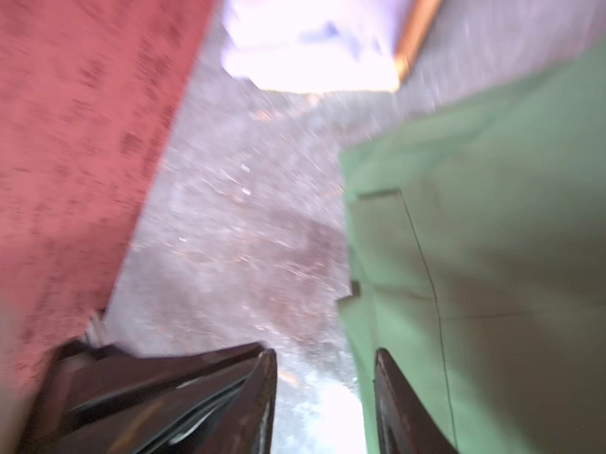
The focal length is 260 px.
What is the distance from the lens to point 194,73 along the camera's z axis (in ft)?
1.499

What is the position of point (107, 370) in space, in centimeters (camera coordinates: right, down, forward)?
(-9.1, 6.3, 12.8)

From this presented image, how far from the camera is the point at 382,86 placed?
0.212 m

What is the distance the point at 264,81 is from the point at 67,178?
36.9 centimetres

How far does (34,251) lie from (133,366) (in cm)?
46.7

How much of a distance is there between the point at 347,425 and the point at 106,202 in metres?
0.516

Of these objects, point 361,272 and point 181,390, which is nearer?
point 181,390

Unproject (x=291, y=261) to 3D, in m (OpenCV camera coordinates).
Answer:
(-0.010, 0.032, 0.253)

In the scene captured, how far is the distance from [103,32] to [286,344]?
0.510 metres

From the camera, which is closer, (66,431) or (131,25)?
(66,431)

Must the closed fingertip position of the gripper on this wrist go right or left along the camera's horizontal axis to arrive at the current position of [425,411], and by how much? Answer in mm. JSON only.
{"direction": "right", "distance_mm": 26}

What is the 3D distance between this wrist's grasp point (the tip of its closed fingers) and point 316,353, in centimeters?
13.6

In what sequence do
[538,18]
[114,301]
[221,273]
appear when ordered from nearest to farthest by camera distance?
[538,18], [221,273], [114,301]

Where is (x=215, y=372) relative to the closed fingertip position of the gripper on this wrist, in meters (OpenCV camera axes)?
(-0.048, 0.018, 0.034)

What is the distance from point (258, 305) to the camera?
0.271 m

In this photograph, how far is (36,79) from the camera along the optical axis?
38.1cm

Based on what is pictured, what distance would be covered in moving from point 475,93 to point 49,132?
55.5 centimetres

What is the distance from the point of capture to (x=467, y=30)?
0.185 metres

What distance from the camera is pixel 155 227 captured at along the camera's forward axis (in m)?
0.441

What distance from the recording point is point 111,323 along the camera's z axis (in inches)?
18.66

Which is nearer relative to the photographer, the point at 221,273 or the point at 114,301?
the point at 221,273

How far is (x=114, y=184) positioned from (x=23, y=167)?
10.8 cm

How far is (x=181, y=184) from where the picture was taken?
16.30 inches

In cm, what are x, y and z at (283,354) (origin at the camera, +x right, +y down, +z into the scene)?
(-1.7, 11.0, 24.1)

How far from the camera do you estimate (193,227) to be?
1.215 feet

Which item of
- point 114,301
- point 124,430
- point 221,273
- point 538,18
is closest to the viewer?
point 124,430

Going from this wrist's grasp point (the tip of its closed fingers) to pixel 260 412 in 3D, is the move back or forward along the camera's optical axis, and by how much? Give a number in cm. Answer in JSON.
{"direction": "back", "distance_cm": 2.6}
